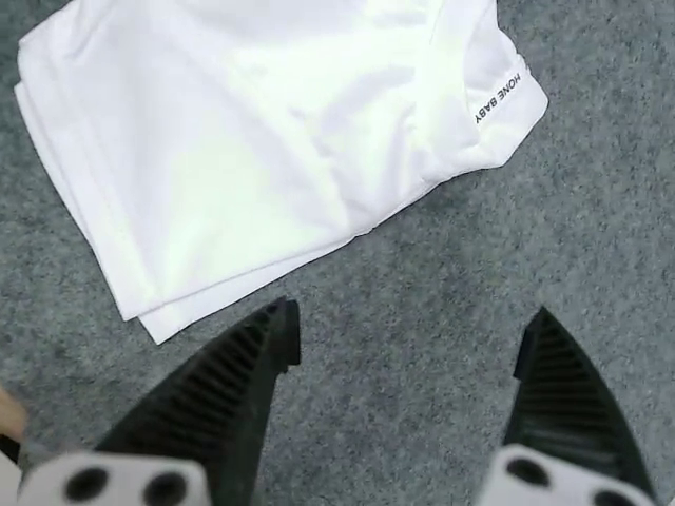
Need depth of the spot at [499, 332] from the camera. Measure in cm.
about 28 cm
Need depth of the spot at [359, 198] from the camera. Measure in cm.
about 23 cm
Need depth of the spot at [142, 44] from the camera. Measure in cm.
about 18 cm
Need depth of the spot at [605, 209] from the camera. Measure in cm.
about 29 cm
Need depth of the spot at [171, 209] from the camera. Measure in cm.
about 20 cm
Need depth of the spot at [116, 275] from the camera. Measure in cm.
about 20 cm
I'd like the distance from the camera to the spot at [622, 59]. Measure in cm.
about 27 cm
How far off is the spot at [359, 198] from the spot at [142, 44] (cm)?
about 11 cm
